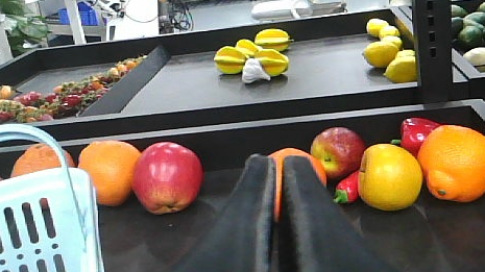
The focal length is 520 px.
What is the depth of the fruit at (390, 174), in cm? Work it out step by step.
Actual size ≈ 8.1 cm
Endpoints: (390, 144), (390, 209)
Size in the image = 209 − 144 = 65 px
Distance = focal length × actual size ÷ size in the image = 520 × 8.1 ÷ 65 = 64.8 cm
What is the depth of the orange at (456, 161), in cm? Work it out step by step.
Actual size ≈ 9.3 cm
Endpoints: (452, 199), (461, 126)
Size in the image = √((461 − 452)² + (199 − 126)²) = 74 px
Distance = focal length × actual size ÷ size in the image = 520 × 9.3 ÷ 74 = 65.4 cm
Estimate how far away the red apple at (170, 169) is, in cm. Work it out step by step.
Actual size ≈ 10.0 cm
Endpoints: (155, 214), (179, 143)
Size in the image = √((179 − 155)² + (214 − 143)²) = 75 px
Distance = focal length × actual size ÷ size in the image = 520 × 10.0 ÷ 75 = 69.3 cm
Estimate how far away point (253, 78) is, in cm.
124.7
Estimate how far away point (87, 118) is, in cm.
96.7
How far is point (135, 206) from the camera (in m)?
0.771
